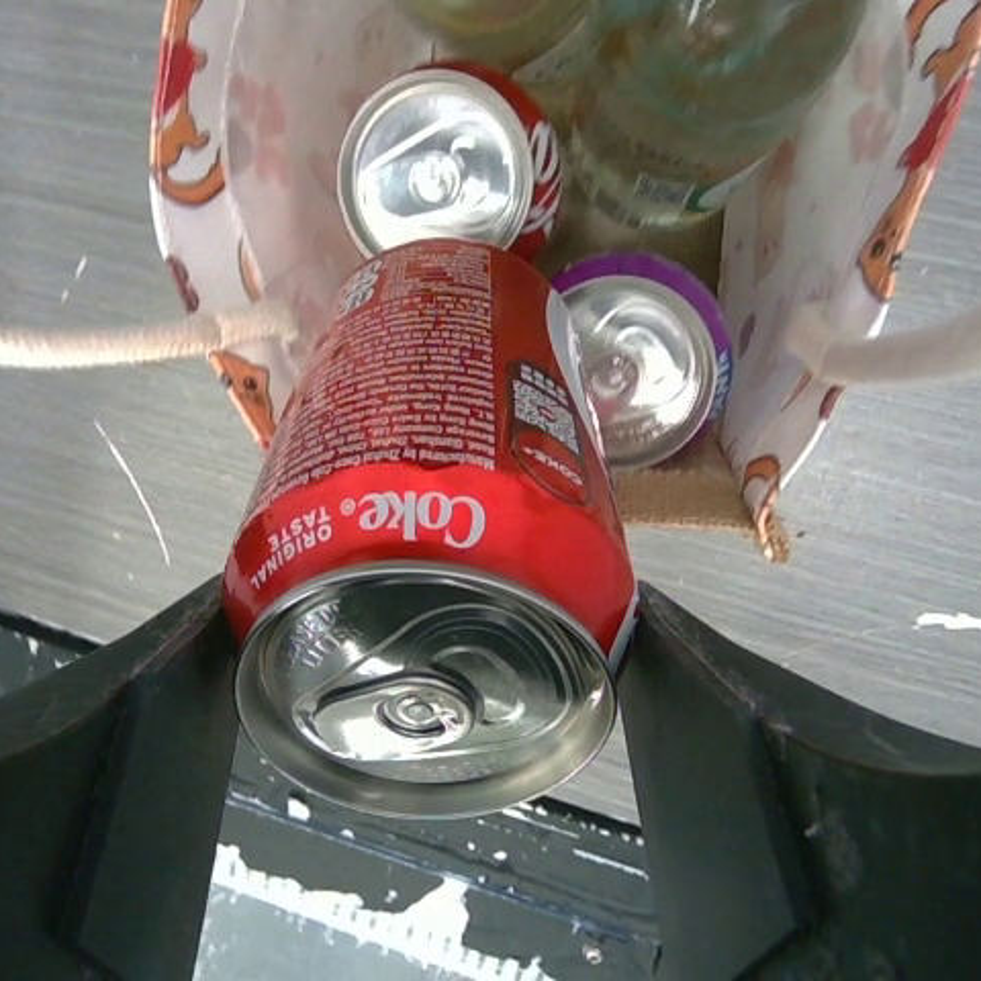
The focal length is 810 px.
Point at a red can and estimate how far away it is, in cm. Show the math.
Pixel: (450, 154)
Endpoints: (340, 156), (563, 162)
Apparent span = √((563 - 340)² + (162 - 156)²) = 223 px
Real span ≈ 6.1 cm
Depth = focal length · real span / apparent span = 810 · 6.1 / 223 = 22.2 cm
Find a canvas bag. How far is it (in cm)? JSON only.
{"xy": [264, 82], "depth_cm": 22.9}
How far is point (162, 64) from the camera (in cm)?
19.6
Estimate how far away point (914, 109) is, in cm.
17.6
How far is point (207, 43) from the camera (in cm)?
20.4
